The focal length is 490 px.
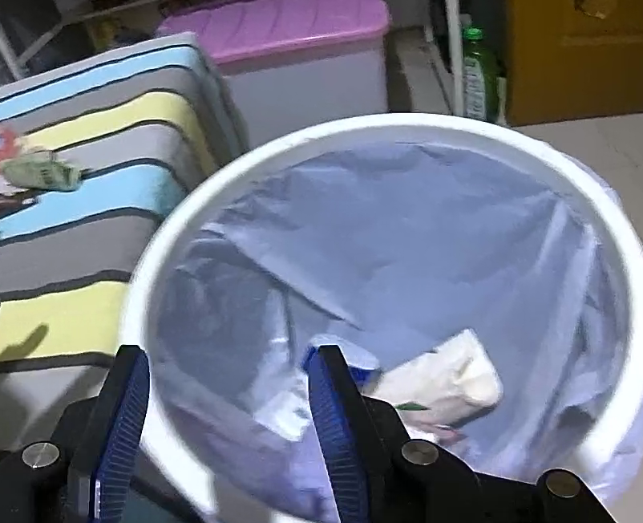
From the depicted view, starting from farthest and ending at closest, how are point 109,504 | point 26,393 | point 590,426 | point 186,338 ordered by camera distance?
point 186,338 > point 26,393 > point 590,426 > point 109,504

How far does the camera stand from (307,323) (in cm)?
34.6

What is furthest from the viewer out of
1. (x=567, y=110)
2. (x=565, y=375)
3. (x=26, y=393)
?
(x=567, y=110)

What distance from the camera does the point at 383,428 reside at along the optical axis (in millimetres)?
92

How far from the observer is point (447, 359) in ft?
1.019

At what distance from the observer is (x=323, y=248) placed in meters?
0.325

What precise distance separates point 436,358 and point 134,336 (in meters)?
0.194

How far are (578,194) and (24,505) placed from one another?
0.830 feet

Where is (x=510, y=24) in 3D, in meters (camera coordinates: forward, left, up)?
(0.914, -0.426, 0.488)

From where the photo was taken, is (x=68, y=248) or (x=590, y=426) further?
(x=68, y=248)

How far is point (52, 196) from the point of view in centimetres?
30.7

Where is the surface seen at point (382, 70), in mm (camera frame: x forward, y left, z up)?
(923, -130, 371)

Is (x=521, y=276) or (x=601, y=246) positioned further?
(x=521, y=276)

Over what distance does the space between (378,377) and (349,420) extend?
231 millimetres

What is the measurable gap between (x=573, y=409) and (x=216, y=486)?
5.83 inches

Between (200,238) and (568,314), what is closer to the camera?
(568,314)

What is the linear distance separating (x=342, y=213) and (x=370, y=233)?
24 millimetres

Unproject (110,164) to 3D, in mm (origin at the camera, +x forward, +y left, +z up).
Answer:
(317, 146, 68)

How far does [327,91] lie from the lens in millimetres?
954

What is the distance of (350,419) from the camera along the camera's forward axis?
9.4 centimetres

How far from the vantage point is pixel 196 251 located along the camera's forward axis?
26.4 cm

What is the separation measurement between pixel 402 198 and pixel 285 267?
0.283 ft

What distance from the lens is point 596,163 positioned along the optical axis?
0.981 m
